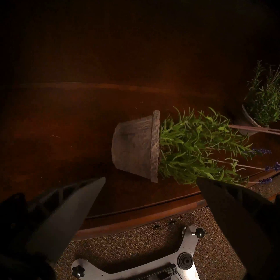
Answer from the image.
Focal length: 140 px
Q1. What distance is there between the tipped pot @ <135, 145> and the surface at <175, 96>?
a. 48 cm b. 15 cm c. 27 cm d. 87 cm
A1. c.

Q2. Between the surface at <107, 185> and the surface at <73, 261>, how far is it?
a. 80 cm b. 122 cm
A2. a.

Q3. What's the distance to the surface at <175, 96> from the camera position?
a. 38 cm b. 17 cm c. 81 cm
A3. a.

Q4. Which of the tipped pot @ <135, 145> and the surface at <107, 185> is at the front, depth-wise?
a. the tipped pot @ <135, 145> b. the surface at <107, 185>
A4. a.

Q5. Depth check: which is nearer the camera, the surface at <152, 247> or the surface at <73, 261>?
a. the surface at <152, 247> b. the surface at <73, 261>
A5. b.

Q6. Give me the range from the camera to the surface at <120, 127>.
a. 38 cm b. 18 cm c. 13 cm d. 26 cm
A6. b.

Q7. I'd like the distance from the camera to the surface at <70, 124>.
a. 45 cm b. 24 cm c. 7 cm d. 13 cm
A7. b.

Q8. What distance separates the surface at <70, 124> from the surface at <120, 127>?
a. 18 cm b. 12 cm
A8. b.

